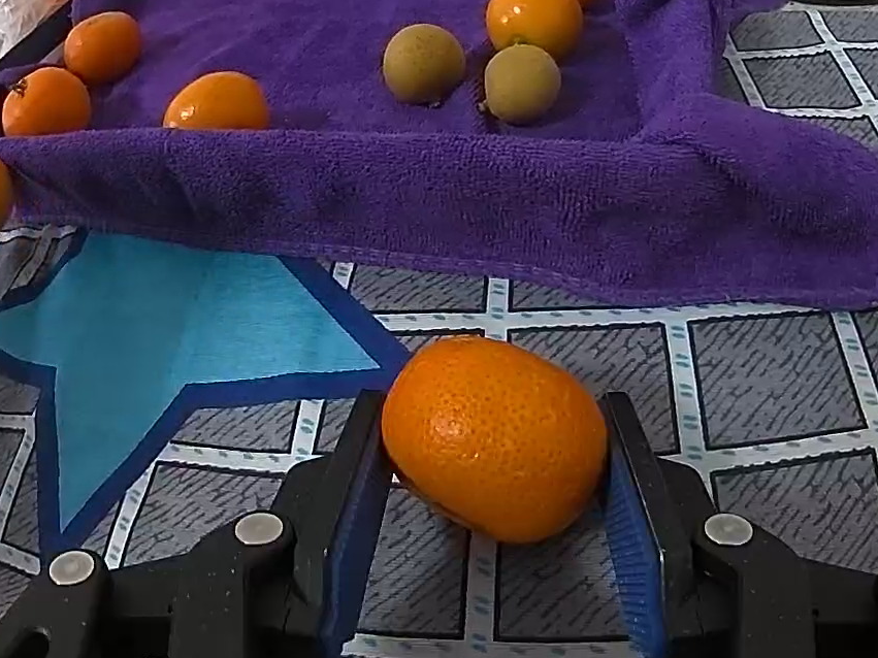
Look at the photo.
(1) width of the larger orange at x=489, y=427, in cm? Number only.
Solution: 3.8
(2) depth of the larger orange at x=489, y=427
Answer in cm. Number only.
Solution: 9.4
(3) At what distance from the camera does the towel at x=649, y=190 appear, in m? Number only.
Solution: 0.133
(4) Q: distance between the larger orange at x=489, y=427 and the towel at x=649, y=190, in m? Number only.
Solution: 0.065
